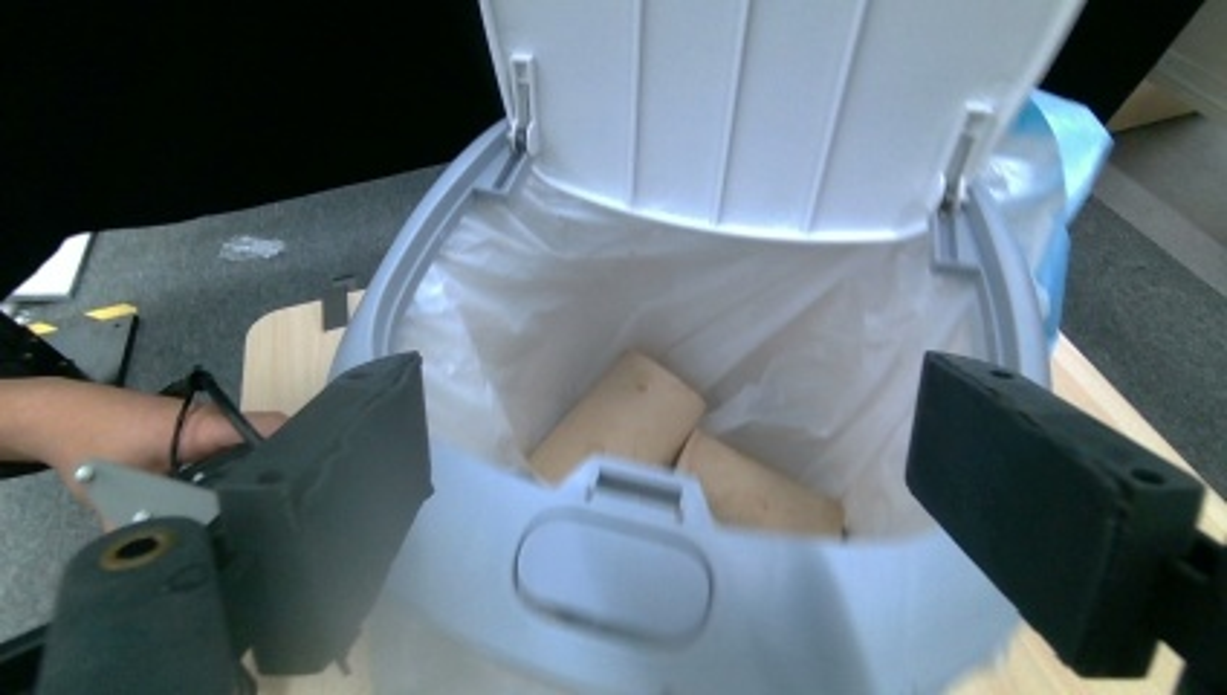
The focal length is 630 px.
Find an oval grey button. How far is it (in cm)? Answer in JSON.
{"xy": [614, 577], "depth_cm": 13.1}
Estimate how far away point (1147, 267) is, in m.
1.37
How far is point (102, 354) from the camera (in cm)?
134.7
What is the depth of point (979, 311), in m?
0.18
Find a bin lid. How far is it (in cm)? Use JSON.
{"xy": [782, 120], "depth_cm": 20.6}
